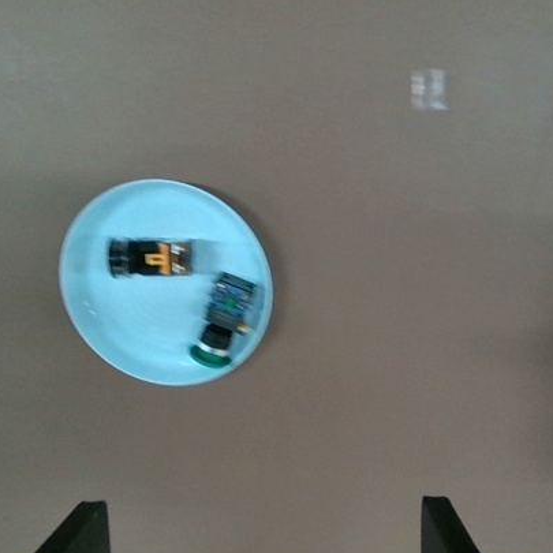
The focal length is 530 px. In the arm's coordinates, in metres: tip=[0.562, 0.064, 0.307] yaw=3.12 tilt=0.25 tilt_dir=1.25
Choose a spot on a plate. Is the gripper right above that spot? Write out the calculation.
Plate: pixel (120, 339)
Spot straight below the gripper: (316, 265)
Error right in the picture ~ -0.183 m
Error up in the picture ~ -0.068 m
Picture right, in the arm's axes = (cos(yaw), sin(yaw)) = (cos(3.12), sin(3.12)) = (-1.000, 0.022)
Picture up, in the arm's axes = (-sin(yaw), cos(yaw)) = (-0.022, -1.000)
Move = error right * picture right + error up * picture up = -0.183 * (-1.000, 0.022) + (-0.068) * (-0.022, -1.000) = (0.184, 0.064) m
New position = tip + move = (0.562, 0.064) + (0.184, 0.064) = (0.746, 0.128) m
Distance to move = sqrt(0.184**2 + 0.064**2) = 0.195 m
Lined up (within 0.02 m)? 0.195 >= 0.02, so no
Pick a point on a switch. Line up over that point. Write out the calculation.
Switch: pixel (152, 258)
Spot straight below the gripper: (316, 265)
Error right in the picture ~ -0.131 m
Error up in the picture ~ 0.016 m
Picture right, in the arm's axes = (cos(yaw), sin(yaw)) = (cos(3.12), sin(3.12)) = (-1.000, 0.022)
Picture up, in the arm's axes = (-sin(yaw), cos(yaw)) = (-0.022, -1.000)
Move = error right * picture right + error up * picture up = -0.131 * (-1.000, 0.022) + 0.016 * (-0.022, -1.000) = (0.131, -0.019) m
New position = tip + move = (0.562, 0.064) + (0.131, -0.019) = (0.693, 0.045) m
Distance to move = sqrt(0.131**2 + (-0.019)**2) = 0.132 m
Lined up before the move (within 0.02 m)? 0.132 >= 0.02, so no
